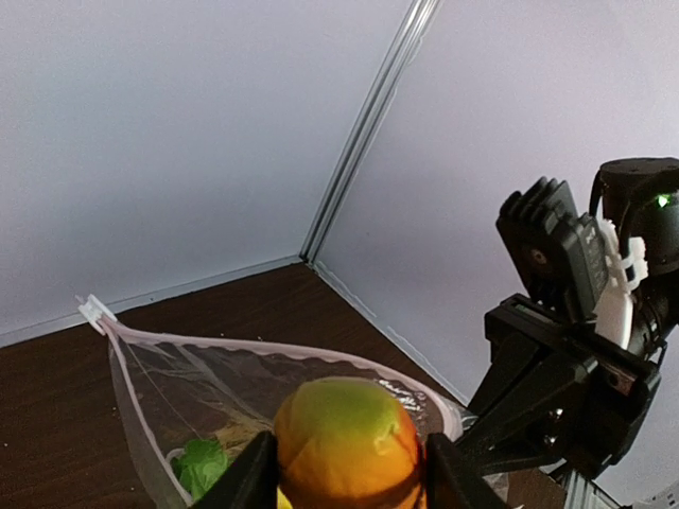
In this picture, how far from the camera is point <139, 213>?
Estimated at 41.8 centimetres.
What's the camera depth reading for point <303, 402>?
About 7.9 centimetres.
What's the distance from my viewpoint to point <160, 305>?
Estimated at 48.7 centimetres.
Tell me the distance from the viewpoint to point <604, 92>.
41.1 centimetres or so.
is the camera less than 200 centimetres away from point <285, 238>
yes
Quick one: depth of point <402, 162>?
64.2 centimetres, roughly.
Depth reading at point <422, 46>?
Depth: 57.1 centimetres.
